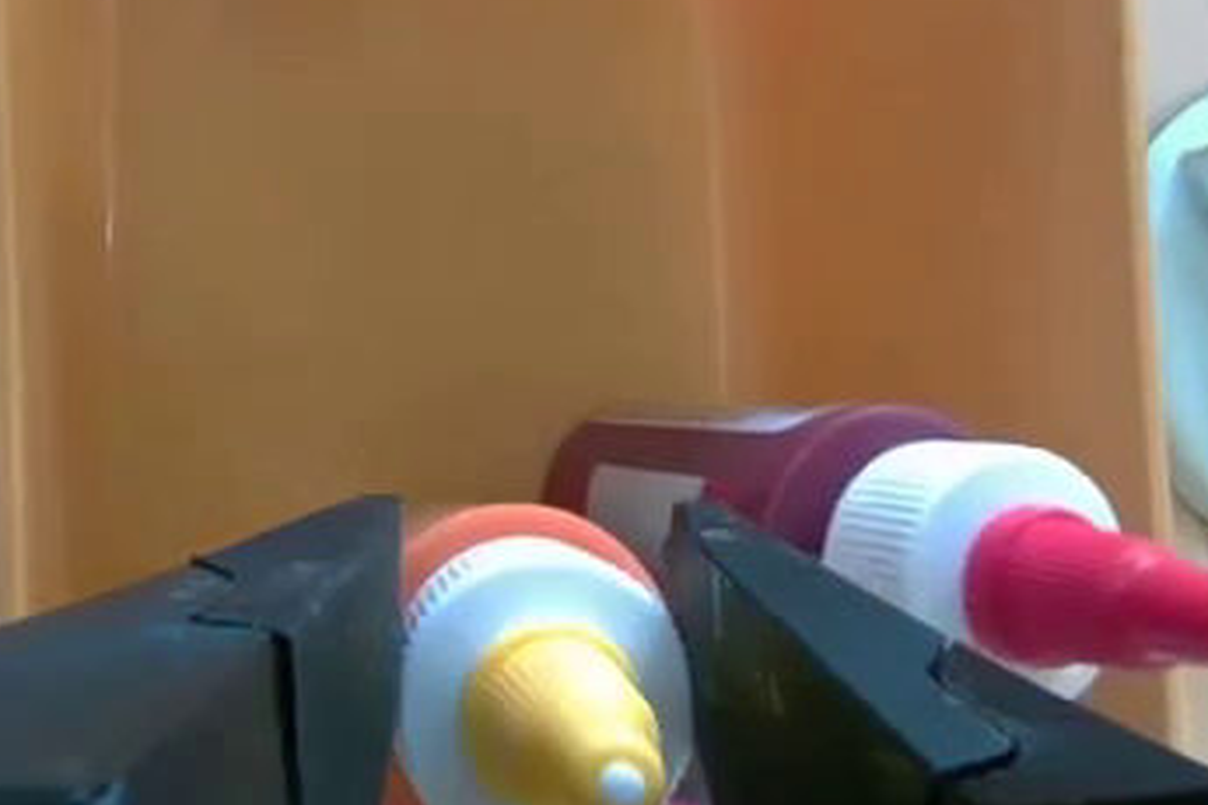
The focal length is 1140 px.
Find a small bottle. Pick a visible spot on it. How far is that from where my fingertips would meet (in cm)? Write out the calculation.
Where the fingertips would meet: pixel (550, 554), depth ≈ 10.9 cm
Small bottle: pixel (547, 701), depth ≈ 8.6 cm
Forward = object depth − fingertip depth = 8.6 − 10.9 = -2.3 cm
Right of the fingertips ≈ -0.2 cm
Down from the fingertips ≈ 0.7 cm
Total distance = √(forward² + right² + down²) = √((-2.3)² + (-0.2)² + 0.7²) = 2.4 cm
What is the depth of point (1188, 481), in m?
0.237
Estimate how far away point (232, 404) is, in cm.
18.8
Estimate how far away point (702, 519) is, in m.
0.100
